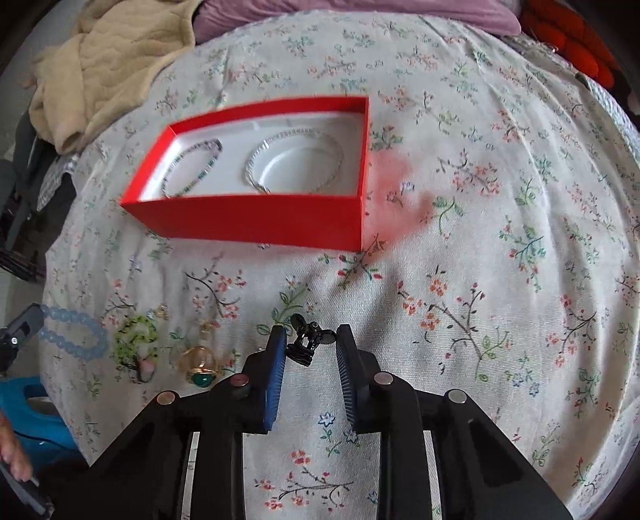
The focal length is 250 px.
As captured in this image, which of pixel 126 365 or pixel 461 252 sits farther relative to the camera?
pixel 126 365

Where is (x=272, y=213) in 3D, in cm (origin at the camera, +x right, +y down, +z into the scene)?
(-2.2, -3.1, 12.9)

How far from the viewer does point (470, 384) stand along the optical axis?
11.2 centimetres

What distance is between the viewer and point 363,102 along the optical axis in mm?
137

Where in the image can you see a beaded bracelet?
[192,168]

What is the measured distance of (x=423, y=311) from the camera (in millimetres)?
131

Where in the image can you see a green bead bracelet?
(135, 338)

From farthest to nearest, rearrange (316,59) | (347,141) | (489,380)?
(316,59)
(347,141)
(489,380)

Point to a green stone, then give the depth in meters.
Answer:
[202,379], 0.141 meters

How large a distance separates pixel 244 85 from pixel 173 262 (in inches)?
9.64

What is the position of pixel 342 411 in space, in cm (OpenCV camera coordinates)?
(1.7, 8.2, 12.7)

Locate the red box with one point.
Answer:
(256, 218)

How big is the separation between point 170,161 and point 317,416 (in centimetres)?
22.9

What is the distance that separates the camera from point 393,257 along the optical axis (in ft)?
0.468

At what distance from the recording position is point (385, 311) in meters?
0.137

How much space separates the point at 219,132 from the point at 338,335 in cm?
18.2

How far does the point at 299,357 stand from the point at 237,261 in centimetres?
8.2

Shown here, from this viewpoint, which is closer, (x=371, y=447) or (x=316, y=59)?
(x=371, y=447)

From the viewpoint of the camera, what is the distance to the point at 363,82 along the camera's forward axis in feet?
0.684

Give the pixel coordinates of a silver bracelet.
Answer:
(296,159)

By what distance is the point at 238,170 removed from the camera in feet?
0.514

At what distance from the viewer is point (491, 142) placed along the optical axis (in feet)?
0.524

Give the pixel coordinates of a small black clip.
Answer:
(308, 340)
